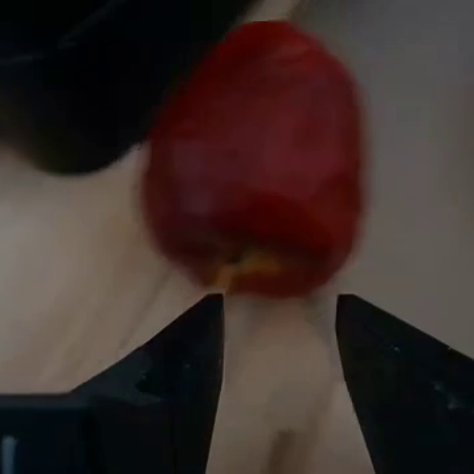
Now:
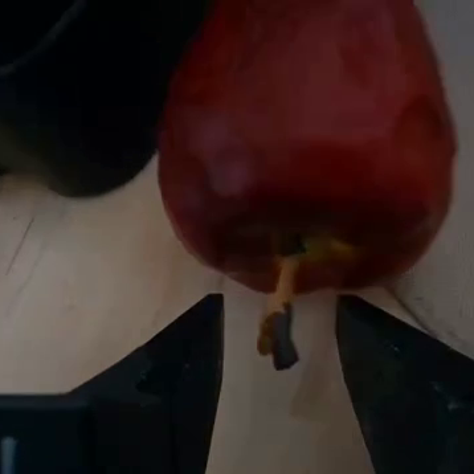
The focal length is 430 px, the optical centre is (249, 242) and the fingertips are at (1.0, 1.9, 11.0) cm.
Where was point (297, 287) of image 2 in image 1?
[233, 289]
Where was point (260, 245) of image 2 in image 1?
[208, 251]
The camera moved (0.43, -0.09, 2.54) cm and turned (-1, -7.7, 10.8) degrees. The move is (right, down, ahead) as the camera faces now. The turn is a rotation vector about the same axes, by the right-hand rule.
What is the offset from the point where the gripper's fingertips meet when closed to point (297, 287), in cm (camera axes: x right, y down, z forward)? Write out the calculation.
Match in image 1: (233, 289)
Lens distortion: small, but the point shifts too little to triangulate reliably
Estimated depth ≈ 9.9 cm
Right of the camera = (x - centre x) × depth / focal length = (297 - 249) × 9.9 / 430 = 1.1 cm
Down from the camera = (y - centre y) × depth / focal length = (287 - 242) × 9.9 / 430 = 1.0 cm
From the fingertips = (right, down, depth) - fingertips = (1.1, 1.0, 9.9) - (1.0, 1.9, 11.0) = (0.1, -0.9, -1.1) cm
If I closed now, would that point be between the fingertips? maybe
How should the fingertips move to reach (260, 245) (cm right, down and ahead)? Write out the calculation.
Match in image 1: (208, 251)
Lens distortion: small
With the camera's turn undone = (208, 251) rotated by (1, 7.7, -10.8) degrees = (267, 246)
Disparity in x = 267 - 260 = 7 px, too small to triangulate
Estimated depth ≈ 9.1 cm
Right of the camera = (x - centre x) × depth / focal length = (260 - 249) × 9.1 / 430 = 0.2 cm
Down from the camera = (y - centre y) × depth / focal length = (245 - 242) × 9.1 / 430 = 0.1 cm
From the fingertips = (right, down, depth) - fingertips = (0.2, 0.1, 9.1) - (1.0, 1.9, 11.0) = (-0.8, -1.8, -1.9) cm
If I closed now, would that point be between the fingertips? no
